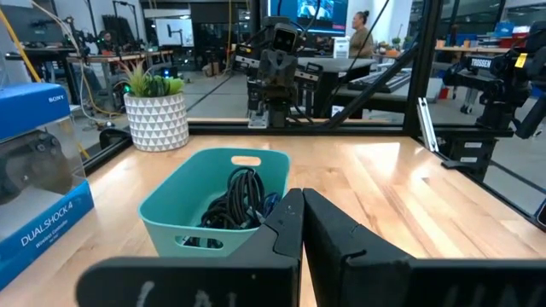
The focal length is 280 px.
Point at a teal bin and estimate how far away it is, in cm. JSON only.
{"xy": [173, 208], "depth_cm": 35.2}
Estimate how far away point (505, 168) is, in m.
2.671
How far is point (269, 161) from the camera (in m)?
0.439
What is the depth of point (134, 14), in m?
5.010
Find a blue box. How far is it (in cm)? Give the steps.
Pixel: (46, 199)
Opposite edges: (46, 83), (46, 249)
Span in pixels = 249 - 83 = 166 px
Actual span: about 20.6 cm
Distance = focal length * actual span / span in pixels = 280 * 20.6 / 166 = 34.7 cm
